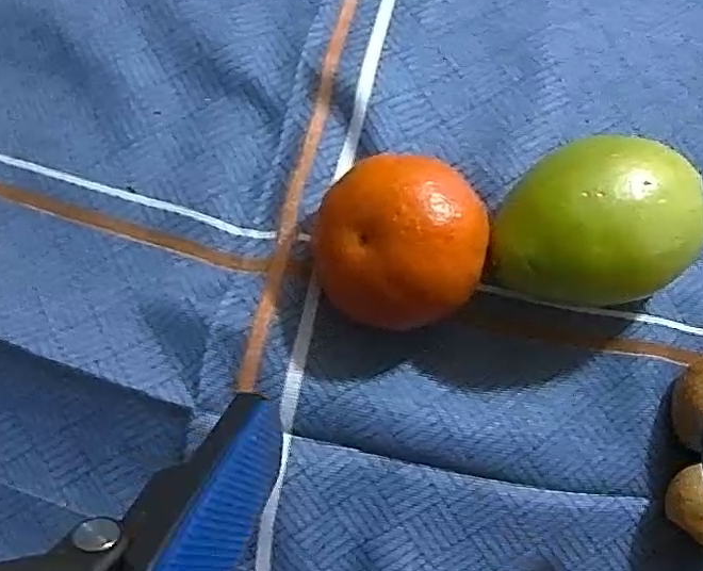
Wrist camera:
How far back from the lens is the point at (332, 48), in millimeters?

Estimated at 157 mm.

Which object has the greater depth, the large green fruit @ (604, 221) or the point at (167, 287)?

The farther one is the point at (167, 287).

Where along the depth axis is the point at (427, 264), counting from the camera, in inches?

That's 4.9 in.

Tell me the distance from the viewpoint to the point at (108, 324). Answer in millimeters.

143 mm, roughly.

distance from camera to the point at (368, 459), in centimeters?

14.2 cm.

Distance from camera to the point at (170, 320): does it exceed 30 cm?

No

